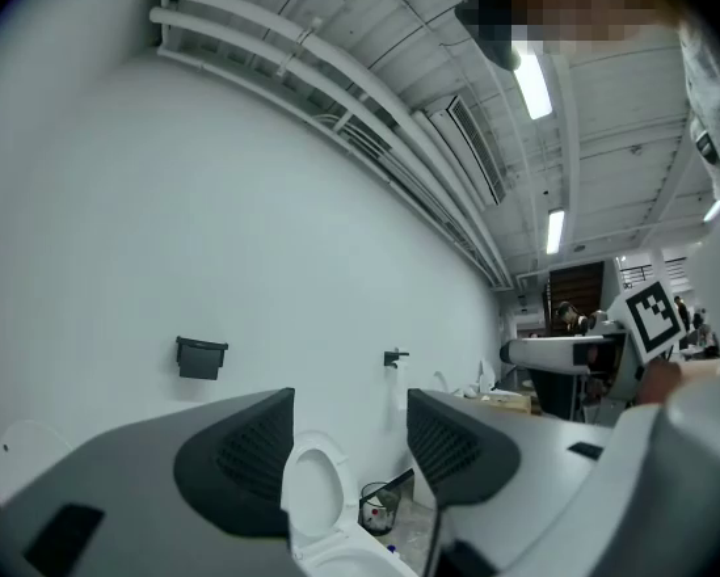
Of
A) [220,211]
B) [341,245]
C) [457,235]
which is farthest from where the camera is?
[457,235]

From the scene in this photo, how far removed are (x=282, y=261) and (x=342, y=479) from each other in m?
0.960

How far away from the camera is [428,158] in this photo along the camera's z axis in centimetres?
135.7

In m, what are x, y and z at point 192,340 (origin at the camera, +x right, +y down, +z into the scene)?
(-0.540, 0.164, 0.505)

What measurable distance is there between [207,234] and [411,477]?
2112 millimetres

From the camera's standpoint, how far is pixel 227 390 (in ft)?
2.039

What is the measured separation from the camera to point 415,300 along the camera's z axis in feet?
5.367

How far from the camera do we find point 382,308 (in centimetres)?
132.4

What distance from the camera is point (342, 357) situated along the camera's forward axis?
3.391ft

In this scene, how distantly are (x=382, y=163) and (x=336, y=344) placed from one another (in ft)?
4.834

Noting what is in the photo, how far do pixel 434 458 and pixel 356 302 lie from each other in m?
1.107

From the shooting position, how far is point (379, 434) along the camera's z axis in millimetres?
1113

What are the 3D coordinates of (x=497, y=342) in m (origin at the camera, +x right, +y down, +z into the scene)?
(3.159, 1.214, 3.959)

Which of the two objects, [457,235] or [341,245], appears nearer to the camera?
[341,245]

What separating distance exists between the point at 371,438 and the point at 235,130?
196.9 cm

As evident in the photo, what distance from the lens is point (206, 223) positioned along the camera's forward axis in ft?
2.204

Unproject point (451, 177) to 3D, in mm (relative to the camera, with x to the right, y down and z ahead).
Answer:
(776, -936, 1486)

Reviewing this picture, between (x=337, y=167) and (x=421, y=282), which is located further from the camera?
(x=421, y=282)

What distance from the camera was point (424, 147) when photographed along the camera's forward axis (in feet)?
4.095

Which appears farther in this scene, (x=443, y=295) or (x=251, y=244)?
(x=443, y=295)

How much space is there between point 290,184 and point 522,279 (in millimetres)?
4773

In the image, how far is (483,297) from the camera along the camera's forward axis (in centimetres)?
338.3

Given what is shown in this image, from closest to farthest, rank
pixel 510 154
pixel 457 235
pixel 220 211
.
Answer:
pixel 220 211 < pixel 510 154 < pixel 457 235
